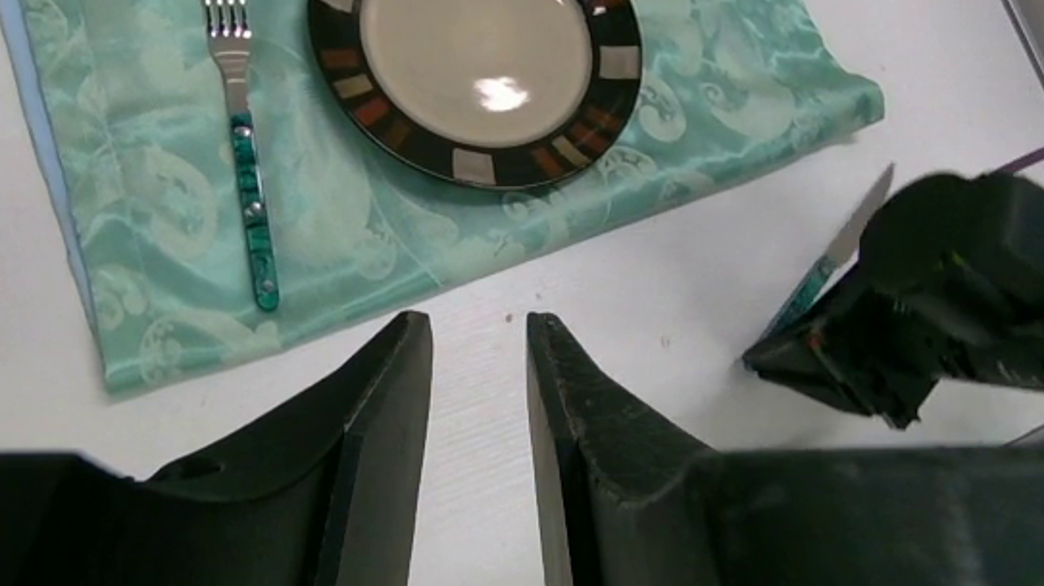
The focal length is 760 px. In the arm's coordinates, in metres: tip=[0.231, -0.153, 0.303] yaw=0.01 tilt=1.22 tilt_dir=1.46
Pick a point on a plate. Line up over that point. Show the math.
Plate: at (473, 29)
Spot straight below the gripper: (335, 427)
Offset right in the picture ≈ 0.073 m
Offset up in the picture ≈ 0.257 m
Picture right, in the arm's axes = (cos(yaw), sin(yaw)) = (cos(0.01), sin(0.01)) = (1.000, 0.010)
Picture up, in the arm's axes = (-sin(yaw), cos(yaw)) = (-0.010, 1.000)
Move = offset right * picture right + offset up * picture up = 0.073 * (1.000, 0.010) + 0.257 * (-0.010, 1.000) = (0.070, 0.258) m
Goal = tip + move = (0.231, -0.153) + (0.070, 0.258) = (0.301, 0.105) m
Length of the move = sqrt(0.070^2 + 0.258^2) = 0.267 m
Lined up already (within 0.02 m)? 0.267 >= 0.02, so no
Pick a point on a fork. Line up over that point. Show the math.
Fork: at (225, 16)
Spot straight below the gripper: (335, 427)
Offset right in the picture ≈ -0.082 m
Offset up in the picture ≈ 0.239 m
Picture right, in the arm's axes = (cos(yaw), sin(yaw)) = (cos(0.01), sin(0.01)) = (1.000, 0.010)
Picture up, in the arm's axes = (-sin(yaw), cos(yaw)) = (-0.010, 1.000)
Move = offset right * picture right + offset up * picture up = -0.082 * (1.000, 0.010) + 0.239 * (-0.010, 1.000) = (-0.084, 0.238) m
Goal = tip + move = (0.231, -0.153) + (-0.084, 0.238) = (0.147, 0.085) m
Length of the move = sqrt((-0.084)^2 + 0.238^2) = 0.252 m
Lined up already (within 0.02 m)? 0.252 >= 0.02, so no
